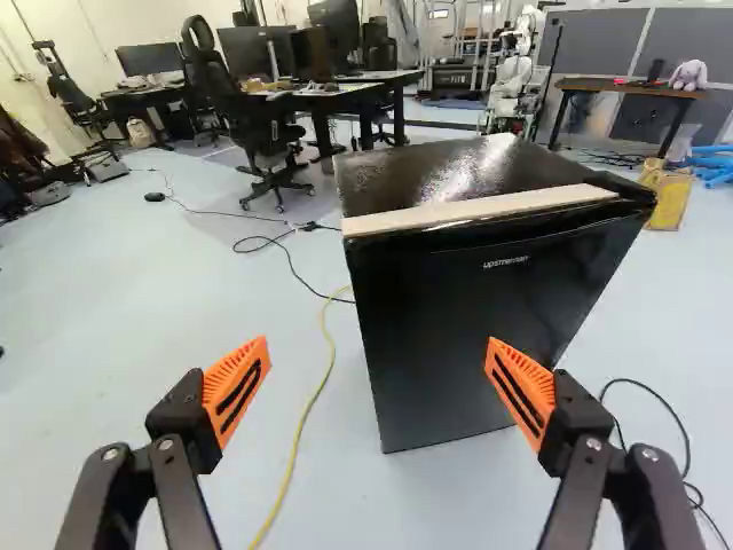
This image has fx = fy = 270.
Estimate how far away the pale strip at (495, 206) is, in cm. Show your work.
Actual size ≈ 42.6 cm
Opposite edges: (341, 227), (611, 191)
Size in the image = √((611 - 341)² + (227 - 191)²) = 272 px
Depth = focal length · actual size / size in the image = 270 · 42.6 / 272 = 42.3 cm
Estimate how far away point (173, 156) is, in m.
3.954
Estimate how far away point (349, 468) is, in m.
0.856
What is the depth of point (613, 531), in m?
0.702
